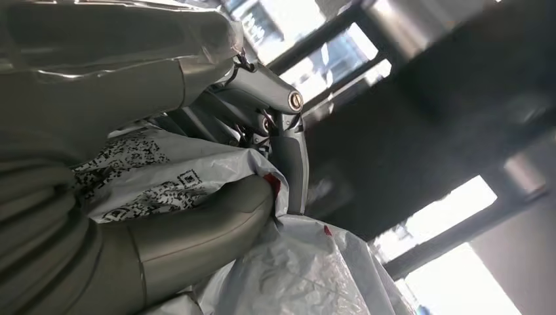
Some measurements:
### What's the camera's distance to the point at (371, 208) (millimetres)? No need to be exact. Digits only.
312

